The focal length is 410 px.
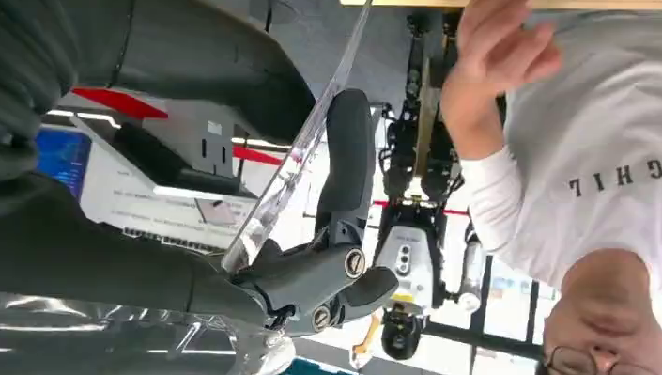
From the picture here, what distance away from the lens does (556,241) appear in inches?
30.95

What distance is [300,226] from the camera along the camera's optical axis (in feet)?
19.778

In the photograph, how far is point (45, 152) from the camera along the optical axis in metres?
5.816

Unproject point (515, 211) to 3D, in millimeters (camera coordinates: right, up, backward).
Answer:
(366, -48, -819)

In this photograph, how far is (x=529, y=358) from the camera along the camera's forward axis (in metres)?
5.090

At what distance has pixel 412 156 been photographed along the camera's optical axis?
2.016 metres

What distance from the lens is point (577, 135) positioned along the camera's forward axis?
30.43 inches

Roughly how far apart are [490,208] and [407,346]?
130.3 centimetres

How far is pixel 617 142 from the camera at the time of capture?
2.457ft

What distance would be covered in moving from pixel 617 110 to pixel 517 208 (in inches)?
9.68

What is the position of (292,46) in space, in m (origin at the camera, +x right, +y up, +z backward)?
(-0.252, 0.924, -2.626)

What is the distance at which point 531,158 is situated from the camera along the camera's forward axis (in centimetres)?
82.1

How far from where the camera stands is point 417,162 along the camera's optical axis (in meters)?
2.022

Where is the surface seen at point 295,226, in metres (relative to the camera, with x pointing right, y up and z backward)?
(-0.529, -0.564, -6.006)
